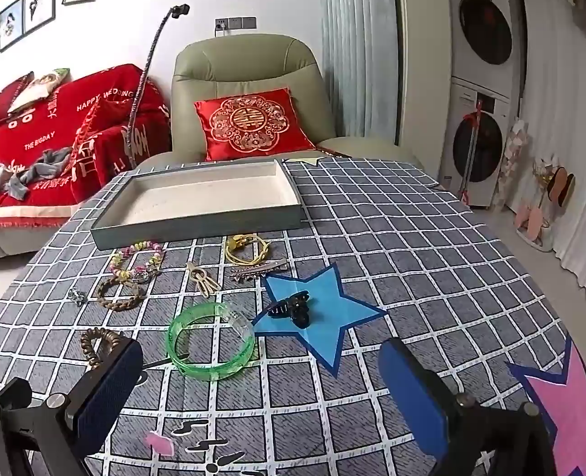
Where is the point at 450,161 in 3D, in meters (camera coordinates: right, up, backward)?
(1.000, 0.495, -1.513)

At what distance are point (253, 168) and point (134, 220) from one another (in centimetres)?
24.4

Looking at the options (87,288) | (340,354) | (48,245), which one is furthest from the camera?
(48,245)

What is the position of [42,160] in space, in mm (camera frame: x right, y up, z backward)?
(-1258, 443, -963)

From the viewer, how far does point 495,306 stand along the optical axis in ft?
0.833

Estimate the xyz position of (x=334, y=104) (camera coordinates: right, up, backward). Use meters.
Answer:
(0.250, 0.764, -1.461)

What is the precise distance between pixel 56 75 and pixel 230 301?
2.121 metres

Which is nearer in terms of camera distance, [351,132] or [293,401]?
[293,401]

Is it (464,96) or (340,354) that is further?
(464,96)

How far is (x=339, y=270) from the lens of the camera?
0.304 m

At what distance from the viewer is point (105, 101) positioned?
91.5 cm

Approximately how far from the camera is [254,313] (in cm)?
24.8

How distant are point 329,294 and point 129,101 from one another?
5.129 feet

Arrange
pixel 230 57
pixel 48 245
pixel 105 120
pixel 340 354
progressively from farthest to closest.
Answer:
pixel 230 57, pixel 105 120, pixel 48 245, pixel 340 354

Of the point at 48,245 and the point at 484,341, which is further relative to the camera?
the point at 48,245

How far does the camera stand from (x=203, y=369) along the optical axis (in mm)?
181

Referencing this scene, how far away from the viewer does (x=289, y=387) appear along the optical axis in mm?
186

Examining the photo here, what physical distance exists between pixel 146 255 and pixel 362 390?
0.290 metres

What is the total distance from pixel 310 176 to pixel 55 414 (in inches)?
21.37

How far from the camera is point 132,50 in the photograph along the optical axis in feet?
4.324

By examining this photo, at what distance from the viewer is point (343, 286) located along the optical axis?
28.2cm

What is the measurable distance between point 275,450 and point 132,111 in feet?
3.348

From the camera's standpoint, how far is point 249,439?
0.148 meters
